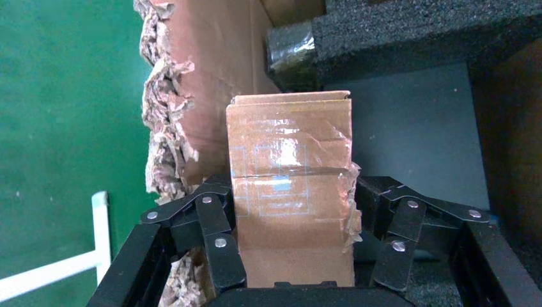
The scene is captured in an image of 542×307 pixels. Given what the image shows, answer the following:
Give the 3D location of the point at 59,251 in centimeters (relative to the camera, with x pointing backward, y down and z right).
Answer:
(-41.3, 14.1, -31.9)

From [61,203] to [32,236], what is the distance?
79mm

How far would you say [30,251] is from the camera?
1.395 feet

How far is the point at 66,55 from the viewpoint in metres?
0.393

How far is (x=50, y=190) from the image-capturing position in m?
0.415

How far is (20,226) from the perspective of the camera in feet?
1.412

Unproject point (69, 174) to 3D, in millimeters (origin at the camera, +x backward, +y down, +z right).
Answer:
(-405, 26, -296)

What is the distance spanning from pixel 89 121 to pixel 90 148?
39 millimetres

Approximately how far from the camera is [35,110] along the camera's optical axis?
414 millimetres

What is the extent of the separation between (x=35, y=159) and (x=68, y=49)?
6.85 inches

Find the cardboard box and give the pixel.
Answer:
(291,185)

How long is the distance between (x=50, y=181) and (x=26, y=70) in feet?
0.561

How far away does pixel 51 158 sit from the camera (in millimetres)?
412

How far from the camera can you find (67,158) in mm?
405

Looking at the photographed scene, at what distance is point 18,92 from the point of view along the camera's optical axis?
42.0cm
